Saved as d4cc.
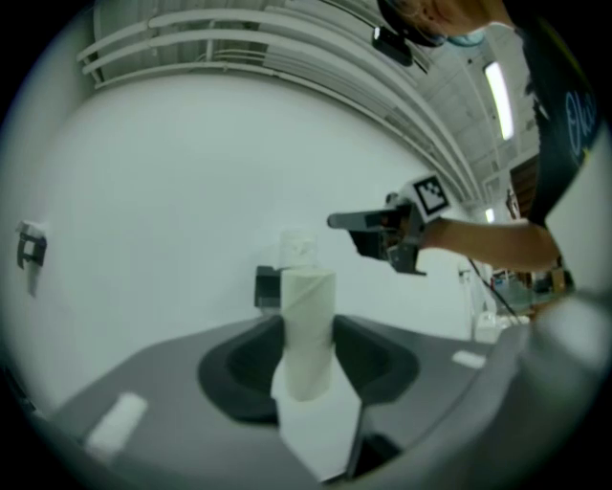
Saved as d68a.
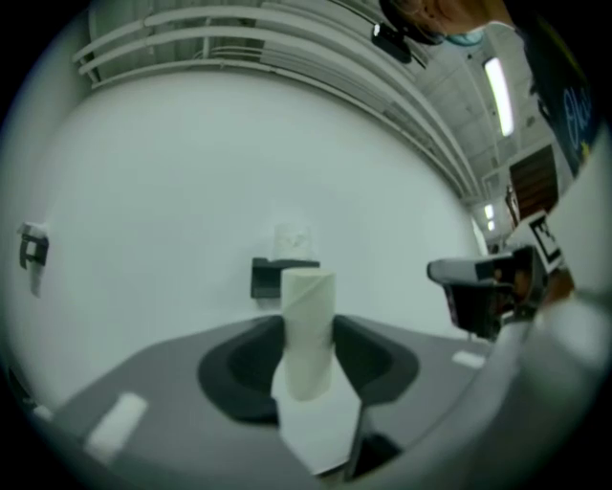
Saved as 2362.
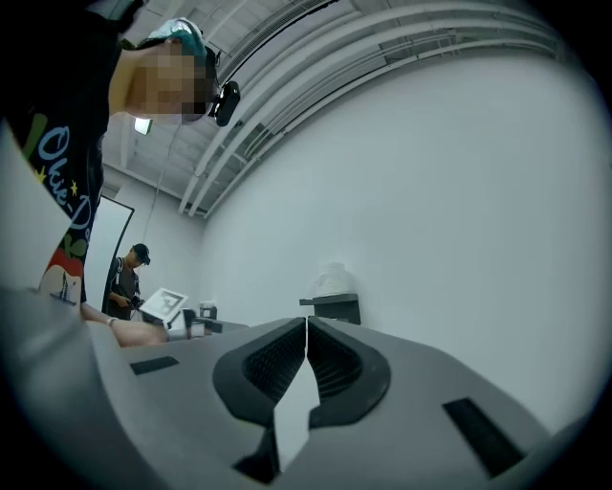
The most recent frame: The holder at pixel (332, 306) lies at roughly forty-seven centimetres from the camera.
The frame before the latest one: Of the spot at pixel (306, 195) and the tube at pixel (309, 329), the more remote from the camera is the spot at pixel (306, 195).
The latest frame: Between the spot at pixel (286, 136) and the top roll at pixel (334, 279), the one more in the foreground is the top roll at pixel (334, 279).
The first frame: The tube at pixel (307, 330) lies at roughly eight centimetres from the camera.
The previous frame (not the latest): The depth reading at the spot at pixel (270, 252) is forty-two centimetres.
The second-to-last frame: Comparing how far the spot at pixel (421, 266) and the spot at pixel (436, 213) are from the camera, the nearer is the spot at pixel (421, 266).
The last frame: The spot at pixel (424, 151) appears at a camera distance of forty-two centimetres.
